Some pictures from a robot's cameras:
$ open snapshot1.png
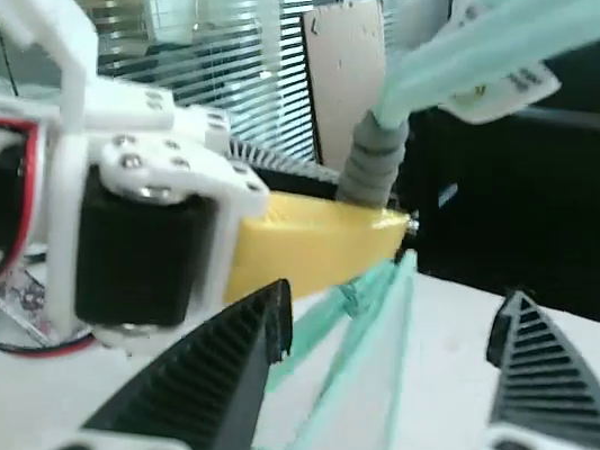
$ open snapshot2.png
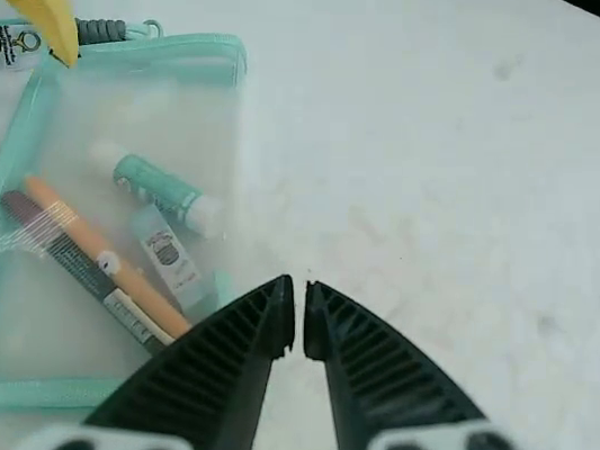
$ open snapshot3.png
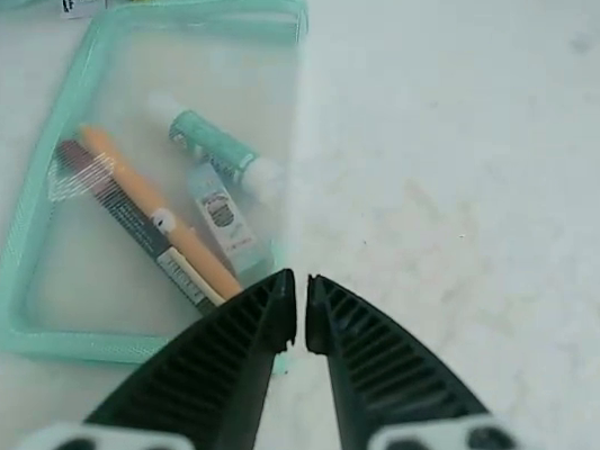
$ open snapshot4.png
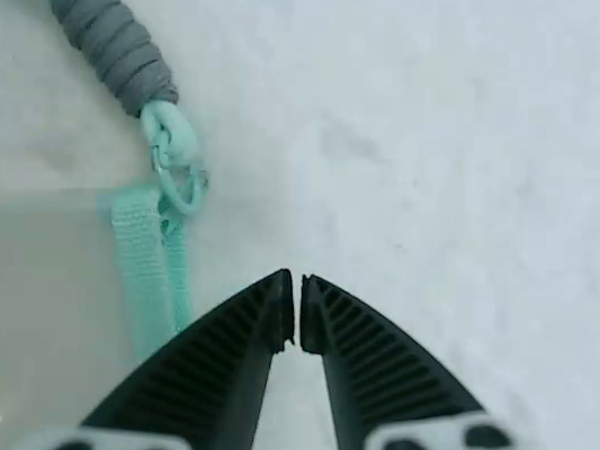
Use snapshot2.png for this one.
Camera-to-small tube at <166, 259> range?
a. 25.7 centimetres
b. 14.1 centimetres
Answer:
a
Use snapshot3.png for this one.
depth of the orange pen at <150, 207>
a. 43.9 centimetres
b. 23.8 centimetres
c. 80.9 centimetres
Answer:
b
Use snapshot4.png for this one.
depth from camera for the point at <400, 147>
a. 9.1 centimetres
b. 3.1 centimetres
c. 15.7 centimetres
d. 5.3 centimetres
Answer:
c
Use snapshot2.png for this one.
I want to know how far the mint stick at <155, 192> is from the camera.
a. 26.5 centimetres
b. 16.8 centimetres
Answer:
a
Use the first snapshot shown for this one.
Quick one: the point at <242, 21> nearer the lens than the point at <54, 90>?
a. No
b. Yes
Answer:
a
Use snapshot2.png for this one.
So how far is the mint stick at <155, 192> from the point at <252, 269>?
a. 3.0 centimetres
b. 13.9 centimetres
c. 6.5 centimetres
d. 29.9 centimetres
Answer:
c
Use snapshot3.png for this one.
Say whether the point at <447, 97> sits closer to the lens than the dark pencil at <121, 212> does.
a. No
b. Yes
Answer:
a
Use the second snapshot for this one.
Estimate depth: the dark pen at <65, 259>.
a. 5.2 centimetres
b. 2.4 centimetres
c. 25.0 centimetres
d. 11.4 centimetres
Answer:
c
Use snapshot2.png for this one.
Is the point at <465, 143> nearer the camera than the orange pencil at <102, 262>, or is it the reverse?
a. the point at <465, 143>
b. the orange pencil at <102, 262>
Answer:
b
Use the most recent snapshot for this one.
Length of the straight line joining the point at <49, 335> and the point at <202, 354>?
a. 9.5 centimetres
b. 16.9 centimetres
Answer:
a
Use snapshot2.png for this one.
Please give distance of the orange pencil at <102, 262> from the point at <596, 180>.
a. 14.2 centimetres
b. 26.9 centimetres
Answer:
b
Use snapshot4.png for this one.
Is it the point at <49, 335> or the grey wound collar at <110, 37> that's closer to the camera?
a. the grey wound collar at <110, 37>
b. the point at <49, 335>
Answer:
a
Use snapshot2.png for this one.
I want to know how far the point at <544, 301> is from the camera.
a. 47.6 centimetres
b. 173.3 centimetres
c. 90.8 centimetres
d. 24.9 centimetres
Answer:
d
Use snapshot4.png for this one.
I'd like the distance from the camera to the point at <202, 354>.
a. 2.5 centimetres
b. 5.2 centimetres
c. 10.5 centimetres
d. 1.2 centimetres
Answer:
c
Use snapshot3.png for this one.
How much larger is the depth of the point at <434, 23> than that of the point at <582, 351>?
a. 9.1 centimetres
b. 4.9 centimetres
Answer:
a
